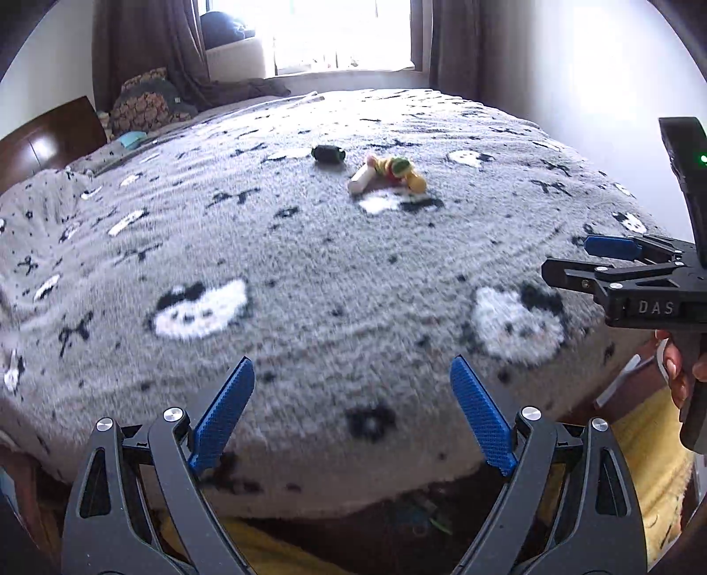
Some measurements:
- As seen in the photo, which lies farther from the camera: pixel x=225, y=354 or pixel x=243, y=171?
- Pixel x=243, y=171.
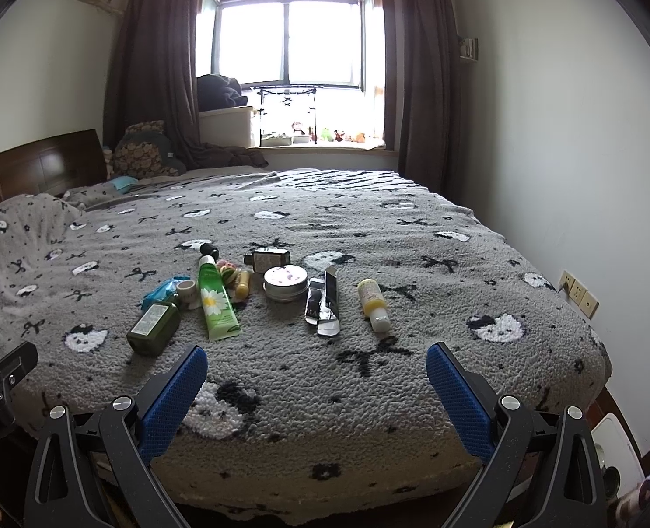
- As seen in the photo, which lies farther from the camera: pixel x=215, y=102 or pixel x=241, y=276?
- Pixel x=215, y=102.
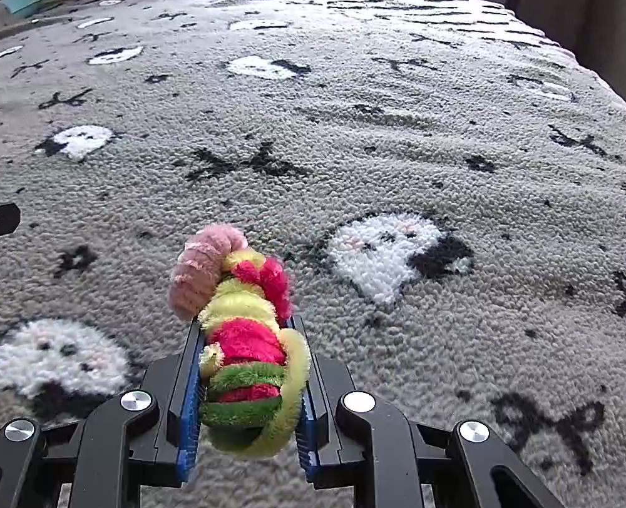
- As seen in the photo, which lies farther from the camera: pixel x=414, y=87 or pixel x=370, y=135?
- Pixel x=414, y=87.
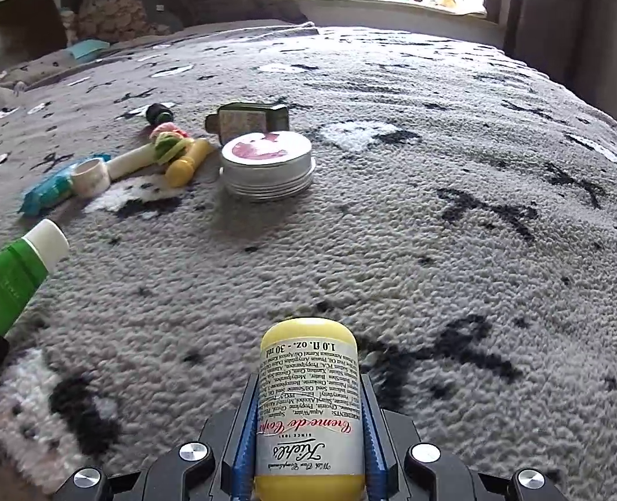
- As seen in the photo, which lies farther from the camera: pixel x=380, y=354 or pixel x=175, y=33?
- Pixel x=175, y=33.
